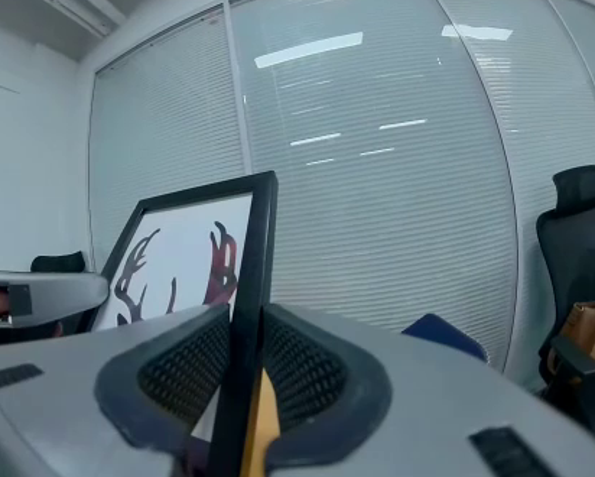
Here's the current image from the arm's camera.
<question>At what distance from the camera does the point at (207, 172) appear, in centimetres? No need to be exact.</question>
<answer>82 cm</answer>
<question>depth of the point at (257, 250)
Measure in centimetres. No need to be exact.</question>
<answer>12 cm</answer>
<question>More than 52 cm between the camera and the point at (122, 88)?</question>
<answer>yes</answer>
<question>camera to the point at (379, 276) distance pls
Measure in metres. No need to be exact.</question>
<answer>0.80 m</answer>
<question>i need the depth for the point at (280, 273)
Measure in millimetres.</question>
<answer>841 mm</answer>
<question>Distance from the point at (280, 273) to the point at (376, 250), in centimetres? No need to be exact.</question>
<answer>36 cm</answer>
